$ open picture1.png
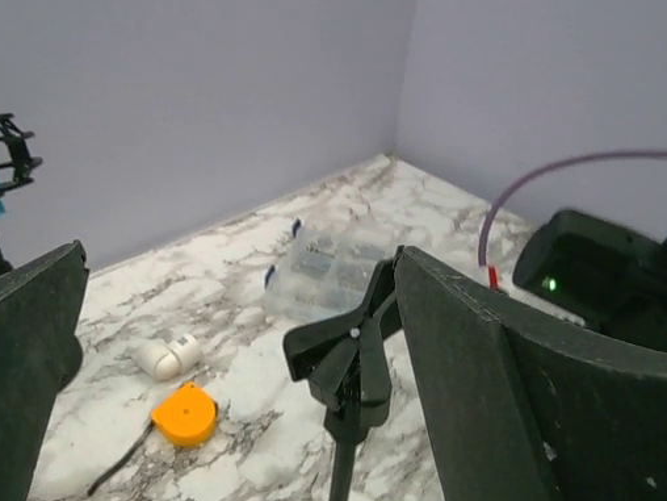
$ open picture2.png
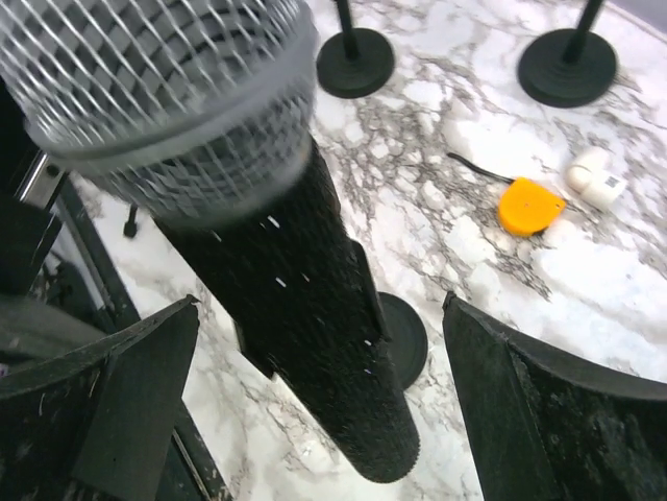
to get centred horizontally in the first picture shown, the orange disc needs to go right.
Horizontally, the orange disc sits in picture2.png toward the right.
